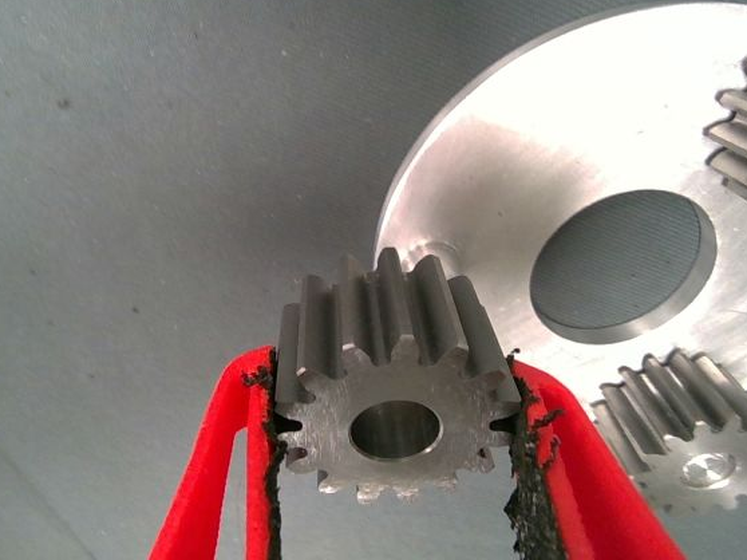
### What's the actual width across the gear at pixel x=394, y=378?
Around 3.6 cm across.

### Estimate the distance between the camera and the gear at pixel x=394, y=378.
Looks like 7.9 cm.

